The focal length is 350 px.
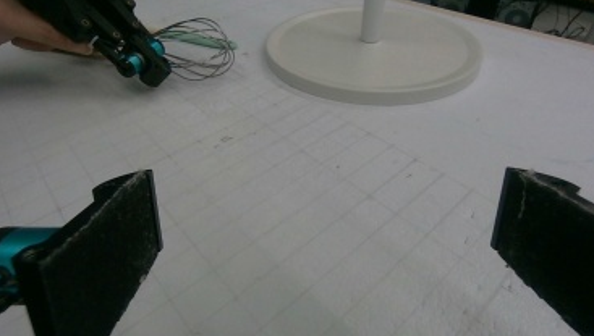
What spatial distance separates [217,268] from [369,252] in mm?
77

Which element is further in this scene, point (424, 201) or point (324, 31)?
point (324, 31)

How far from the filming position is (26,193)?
216 millimetres

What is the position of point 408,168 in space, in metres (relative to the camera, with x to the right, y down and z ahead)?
(0.071, 0.000, 0.225)

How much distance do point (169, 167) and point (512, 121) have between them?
247 mm

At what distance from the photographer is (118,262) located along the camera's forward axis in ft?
0.234

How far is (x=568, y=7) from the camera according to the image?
1.667 meters

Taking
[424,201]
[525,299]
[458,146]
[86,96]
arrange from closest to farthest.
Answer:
1. [525,299]
2. [424,201]
3. [458,146]
4. [86,96]

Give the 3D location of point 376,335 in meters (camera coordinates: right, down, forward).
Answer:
(0.033, 0.071, 0.149)

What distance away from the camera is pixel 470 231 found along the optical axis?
0.188 metres

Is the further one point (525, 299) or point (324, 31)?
point (324, 31)

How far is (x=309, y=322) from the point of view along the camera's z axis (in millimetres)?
153

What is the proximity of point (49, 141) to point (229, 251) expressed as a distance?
18.0 centimetres

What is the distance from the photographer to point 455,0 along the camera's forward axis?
57.30 inches

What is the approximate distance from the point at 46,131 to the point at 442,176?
0.955 ft

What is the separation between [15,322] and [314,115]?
0.703ft

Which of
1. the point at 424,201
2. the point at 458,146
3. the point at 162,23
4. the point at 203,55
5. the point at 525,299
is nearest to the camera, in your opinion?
the point at 525,299

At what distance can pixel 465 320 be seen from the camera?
153 millimetres

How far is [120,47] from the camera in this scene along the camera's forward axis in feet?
0.923

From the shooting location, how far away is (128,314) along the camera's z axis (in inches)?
6.17

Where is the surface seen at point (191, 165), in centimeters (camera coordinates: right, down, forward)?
(-7.0, -0.2, 23.3)

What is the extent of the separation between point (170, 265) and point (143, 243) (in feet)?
0.337

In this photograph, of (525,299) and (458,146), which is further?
(458,146)
